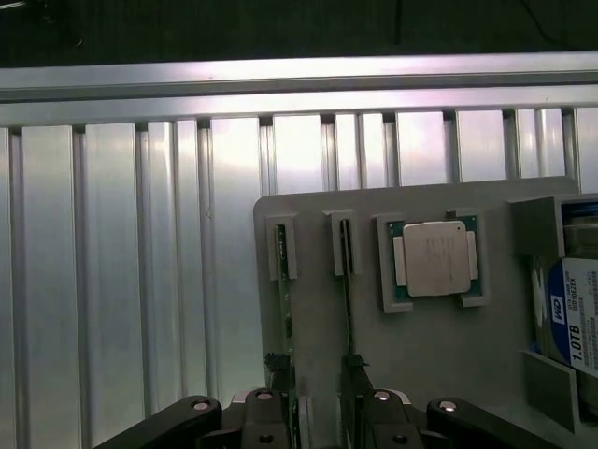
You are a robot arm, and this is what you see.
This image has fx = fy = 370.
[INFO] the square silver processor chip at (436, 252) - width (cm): 3.8
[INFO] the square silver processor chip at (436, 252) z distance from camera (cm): 21.4
